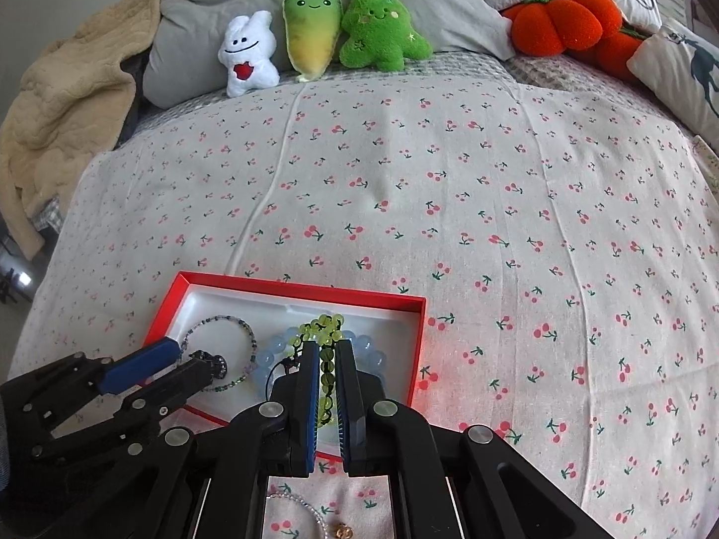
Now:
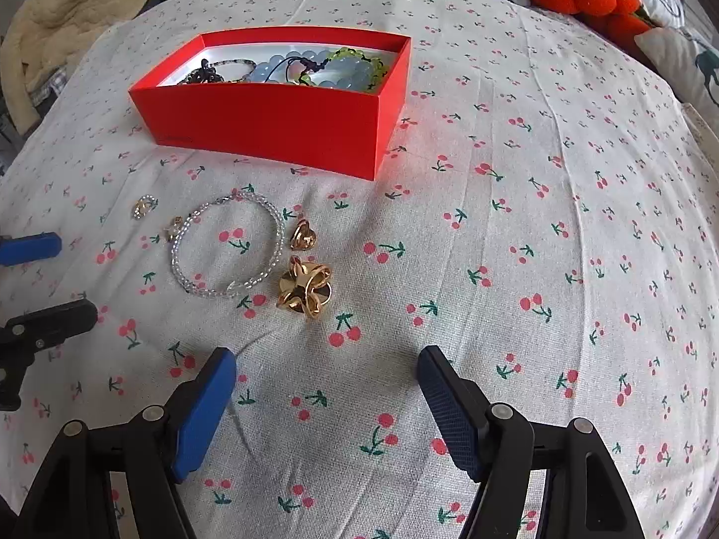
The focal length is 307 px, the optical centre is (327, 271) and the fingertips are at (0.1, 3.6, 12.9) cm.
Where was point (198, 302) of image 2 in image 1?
out of view
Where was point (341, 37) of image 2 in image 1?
[343, 296]
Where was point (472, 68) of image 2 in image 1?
[491, 247]
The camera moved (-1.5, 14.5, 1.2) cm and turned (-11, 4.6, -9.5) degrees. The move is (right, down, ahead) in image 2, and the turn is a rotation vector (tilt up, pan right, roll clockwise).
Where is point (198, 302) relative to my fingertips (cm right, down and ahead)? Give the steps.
In image 1: out of view, so can't triangulate
Depth ~ 13.8 cm
Right of the camera ~ -6.2 cm
Down from the camera ~ 1.5 cm
From the fingertips = (right, down, depth) - fingertips = (-6.2, 1.5, 13.8) - (0.1, 3.6, 12.9) = (-6.3, -2.1, 0.9) cm
Between the fingers? no
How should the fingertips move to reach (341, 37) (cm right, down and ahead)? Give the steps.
In image 1: (343, 296)
Lens distortion: too large to triangulate
Depth ~ 16.8 cm
Right of the camera ~ 1.0 cm
Down from the camera ~ -16.4 cm
From the fingertips = (right, down, depth) - fingertips = (1.0, -16.4, 16.8) - (0.1, 3.6, 12.9) = (0.9, -20.0, 3.9) cm
Between the fingers? no
